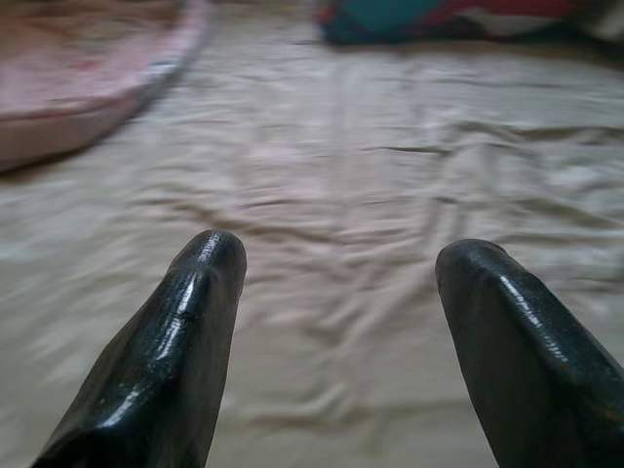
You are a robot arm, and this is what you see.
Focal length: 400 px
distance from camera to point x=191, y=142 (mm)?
598 millimeters
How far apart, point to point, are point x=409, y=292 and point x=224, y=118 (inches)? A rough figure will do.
18 inches
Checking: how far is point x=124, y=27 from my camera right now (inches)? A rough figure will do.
38 inches
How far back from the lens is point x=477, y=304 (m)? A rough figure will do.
0.08 meters
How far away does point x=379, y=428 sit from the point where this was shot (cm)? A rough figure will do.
28 centimeters
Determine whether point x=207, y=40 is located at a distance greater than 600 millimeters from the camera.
Yes
